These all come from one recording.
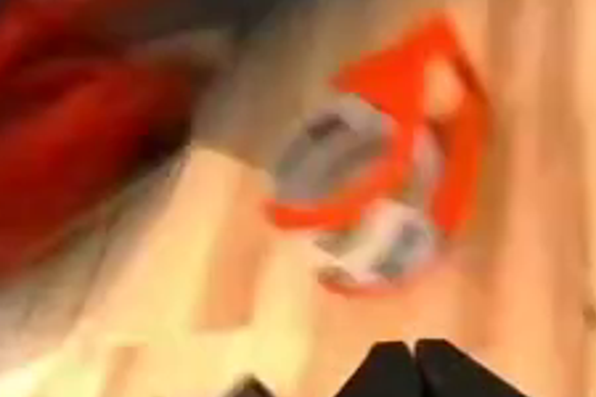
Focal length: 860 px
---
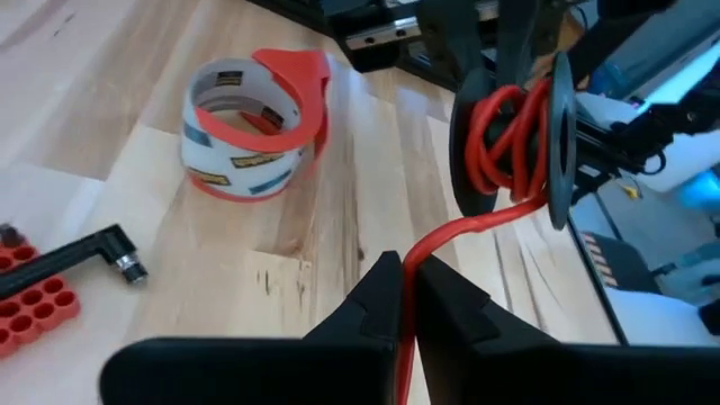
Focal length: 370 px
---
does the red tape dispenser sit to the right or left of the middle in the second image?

Left.

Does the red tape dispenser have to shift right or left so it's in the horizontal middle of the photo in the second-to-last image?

Left.

